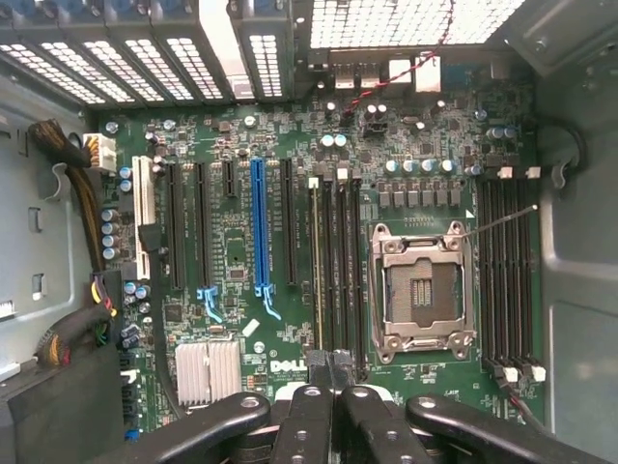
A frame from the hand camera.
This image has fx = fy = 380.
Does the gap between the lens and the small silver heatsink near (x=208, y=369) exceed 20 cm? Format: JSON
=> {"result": true}
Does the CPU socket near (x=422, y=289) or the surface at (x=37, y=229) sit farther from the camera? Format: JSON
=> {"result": "CPU socket near (x=422, y=289)"}
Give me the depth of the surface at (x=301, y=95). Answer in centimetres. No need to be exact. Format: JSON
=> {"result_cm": 28}
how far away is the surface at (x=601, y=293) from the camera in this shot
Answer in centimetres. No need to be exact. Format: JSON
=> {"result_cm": 23}
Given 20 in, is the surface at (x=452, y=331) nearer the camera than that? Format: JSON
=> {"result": true}
